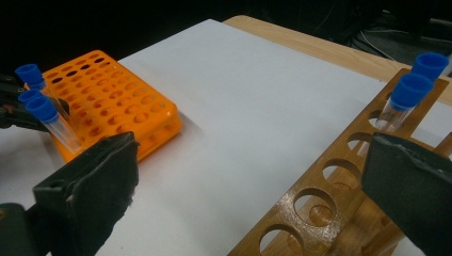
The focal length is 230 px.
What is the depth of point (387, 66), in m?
0.38
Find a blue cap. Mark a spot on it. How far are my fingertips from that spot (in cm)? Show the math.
Where the fingertips would meet: at (244, 141), depth ~ 11.2 cm
Blue cap: at (29, 73), depth ~ 19.8 cm
Ahead = object depth - fingertip depth = 19.8 - 11.2 = 8.6 cm
Right of the fingertips ~ -17.8 cm
Down from the fingertips ~ -5.4 cm
Distance = sqrt(ahead**2 + right**2 + down**2) = sqrt(8.6**2 + (-17.8)**2 + (-5.4)**2) = 20.5 cm
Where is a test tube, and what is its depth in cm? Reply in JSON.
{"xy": [39, 107], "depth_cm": 17.8}
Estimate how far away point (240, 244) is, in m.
0.12
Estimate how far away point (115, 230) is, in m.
0.22
